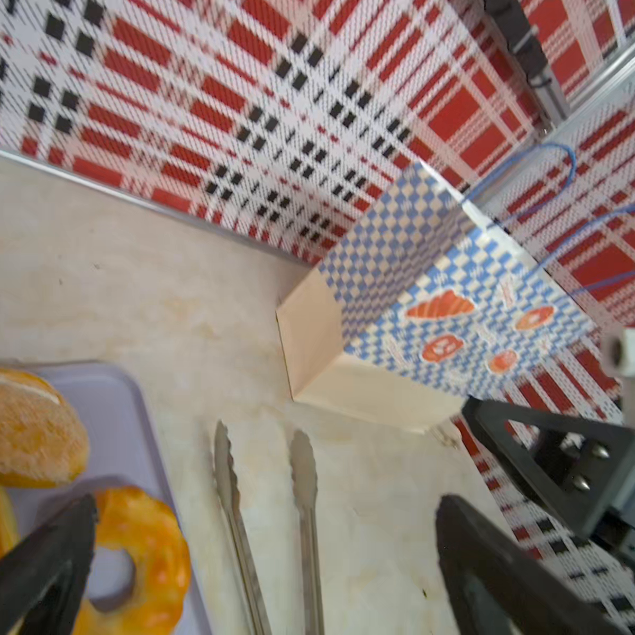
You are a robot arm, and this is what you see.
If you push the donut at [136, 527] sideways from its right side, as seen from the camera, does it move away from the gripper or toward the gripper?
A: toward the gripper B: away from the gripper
B: away from the gripper

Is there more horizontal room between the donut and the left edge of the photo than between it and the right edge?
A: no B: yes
A: no

